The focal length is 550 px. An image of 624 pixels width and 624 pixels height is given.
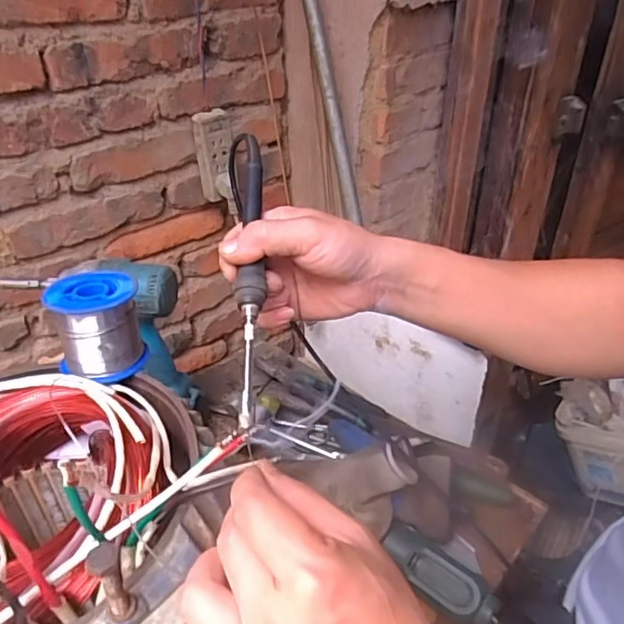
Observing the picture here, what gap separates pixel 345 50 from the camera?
0.82m

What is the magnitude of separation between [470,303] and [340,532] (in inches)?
8.34

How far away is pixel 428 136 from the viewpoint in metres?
0.96

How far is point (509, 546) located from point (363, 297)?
0.34m

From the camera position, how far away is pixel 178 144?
2.734ft

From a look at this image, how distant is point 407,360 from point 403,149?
0.37 meters

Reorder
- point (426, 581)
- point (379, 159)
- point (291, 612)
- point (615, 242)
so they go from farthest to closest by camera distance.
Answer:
point (615, 242) → point (379, 159) → point (426, 581) → point (291, 612)

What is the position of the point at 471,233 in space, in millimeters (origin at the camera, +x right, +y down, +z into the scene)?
(306, -151, 1055)

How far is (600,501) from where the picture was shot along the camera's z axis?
1.11m

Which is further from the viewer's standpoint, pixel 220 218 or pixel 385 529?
pixel 220 218

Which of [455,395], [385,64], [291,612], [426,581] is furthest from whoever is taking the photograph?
[385,64]

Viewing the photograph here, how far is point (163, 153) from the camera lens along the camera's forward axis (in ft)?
2.70

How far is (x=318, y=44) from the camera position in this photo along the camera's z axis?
79.1 cm

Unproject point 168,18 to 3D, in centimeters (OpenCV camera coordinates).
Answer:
(-19.5, -39.8, 74.7)

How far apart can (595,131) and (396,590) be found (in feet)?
2.75

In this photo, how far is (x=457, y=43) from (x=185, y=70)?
0.43 metres

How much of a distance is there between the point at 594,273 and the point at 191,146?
62.9 centimetres

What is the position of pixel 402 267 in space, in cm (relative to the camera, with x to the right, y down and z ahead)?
(6.5, -3.2, 39.4)

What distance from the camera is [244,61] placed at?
0.85 m

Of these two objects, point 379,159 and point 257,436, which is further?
point 379,159

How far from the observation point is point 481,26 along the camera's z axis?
2.846ft

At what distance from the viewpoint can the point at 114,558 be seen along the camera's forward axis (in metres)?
0.24
